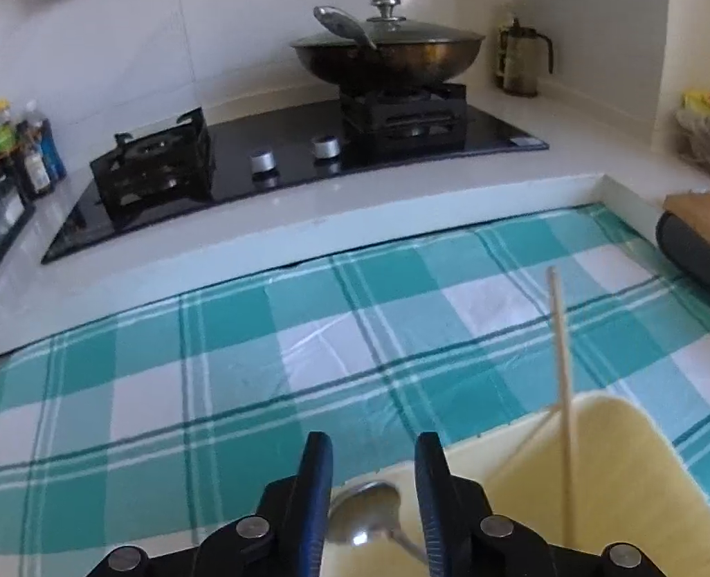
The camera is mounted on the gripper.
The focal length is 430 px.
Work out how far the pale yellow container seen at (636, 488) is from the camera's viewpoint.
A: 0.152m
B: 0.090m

A

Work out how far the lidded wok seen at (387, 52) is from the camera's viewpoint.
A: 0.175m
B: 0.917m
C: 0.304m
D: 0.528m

D

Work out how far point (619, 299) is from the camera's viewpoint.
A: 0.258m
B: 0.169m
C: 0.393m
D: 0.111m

C

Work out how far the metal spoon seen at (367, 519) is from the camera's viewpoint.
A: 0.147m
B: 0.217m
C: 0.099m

A

